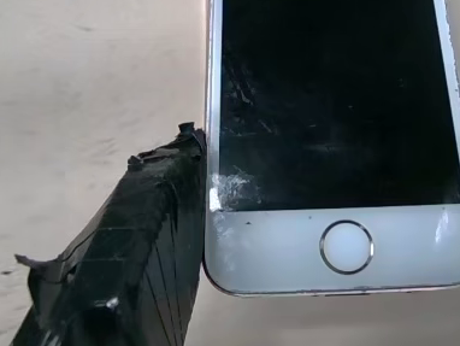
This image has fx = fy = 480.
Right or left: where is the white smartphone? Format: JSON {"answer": "right"}
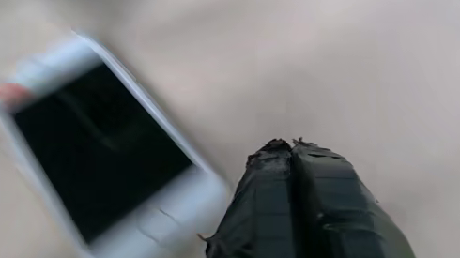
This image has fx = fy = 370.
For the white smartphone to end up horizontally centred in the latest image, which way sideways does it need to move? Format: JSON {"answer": "right"}
